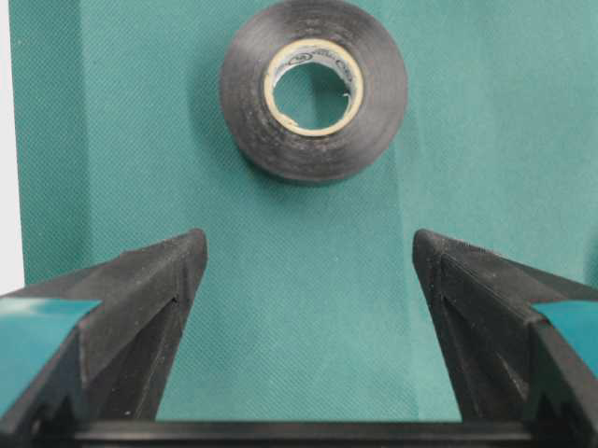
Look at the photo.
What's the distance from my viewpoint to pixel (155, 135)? 23.2 cm.
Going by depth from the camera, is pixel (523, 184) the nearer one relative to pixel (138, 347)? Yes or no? No.
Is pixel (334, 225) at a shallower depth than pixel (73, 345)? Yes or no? No.
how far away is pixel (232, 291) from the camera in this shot 22.8 cm.
